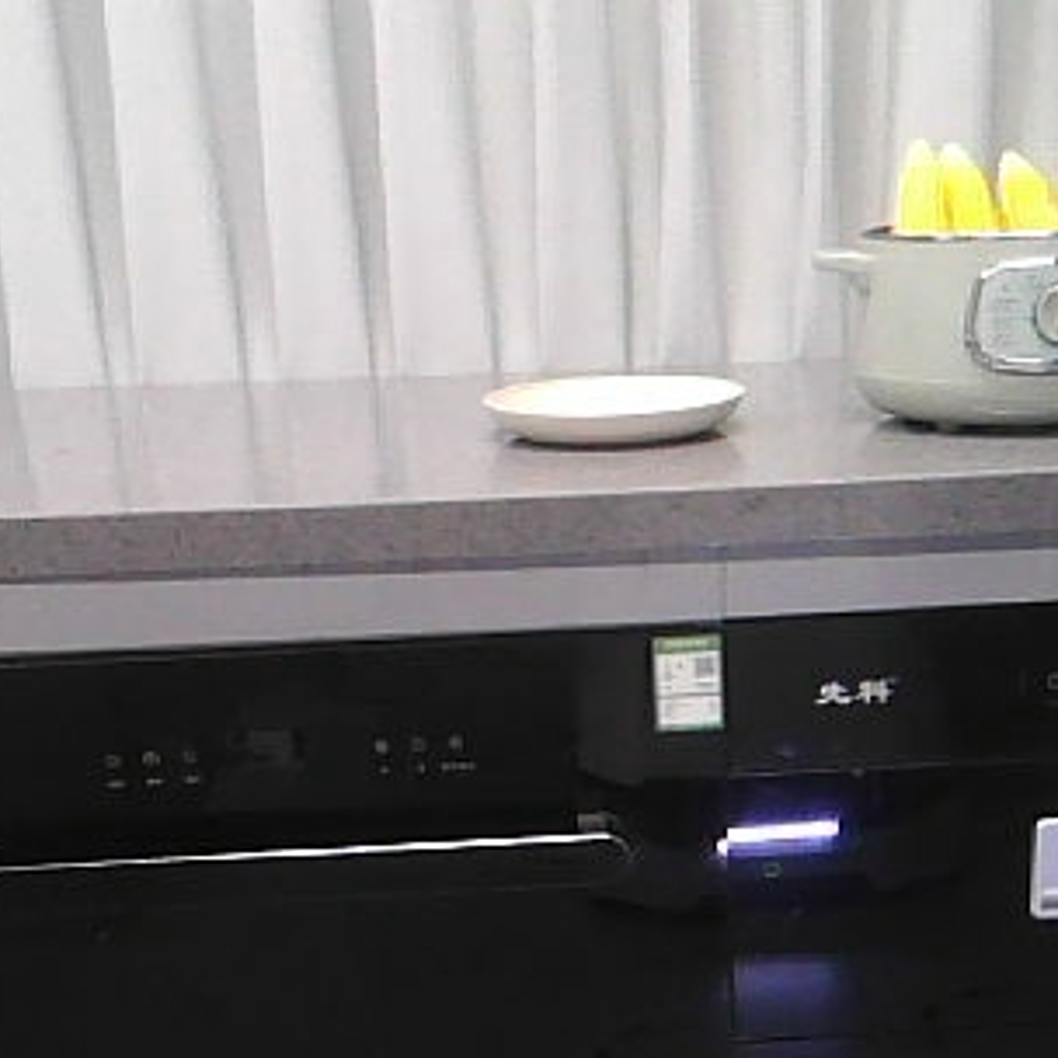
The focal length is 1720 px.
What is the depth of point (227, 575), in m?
1.102
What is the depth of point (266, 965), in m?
1.189
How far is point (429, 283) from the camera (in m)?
1.662
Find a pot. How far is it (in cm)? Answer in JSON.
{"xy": [993, 328], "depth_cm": 117.0}
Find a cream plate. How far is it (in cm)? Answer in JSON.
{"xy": [628, 419], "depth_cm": 121.7}
